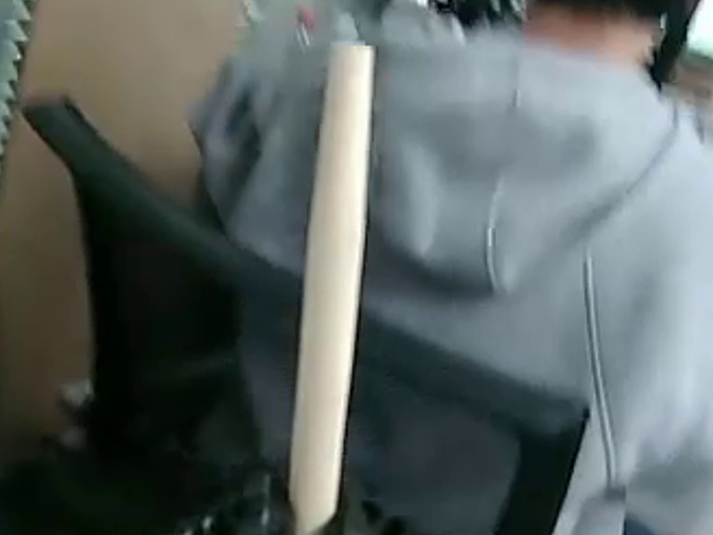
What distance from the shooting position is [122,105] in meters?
1.169

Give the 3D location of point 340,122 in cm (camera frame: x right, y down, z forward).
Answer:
(-0.2, -1.9, 13.1)

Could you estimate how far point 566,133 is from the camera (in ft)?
2.469

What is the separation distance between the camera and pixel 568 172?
753 mm

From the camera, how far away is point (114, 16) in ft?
3.639

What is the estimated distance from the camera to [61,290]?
1139 mm

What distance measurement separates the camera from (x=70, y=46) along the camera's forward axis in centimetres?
106.3

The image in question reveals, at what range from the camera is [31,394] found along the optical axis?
1149 mm

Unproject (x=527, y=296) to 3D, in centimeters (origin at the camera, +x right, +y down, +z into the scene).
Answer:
(12.9, 2.2, 75.0)

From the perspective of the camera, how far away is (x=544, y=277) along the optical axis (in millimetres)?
749

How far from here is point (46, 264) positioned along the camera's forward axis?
1.104 metres
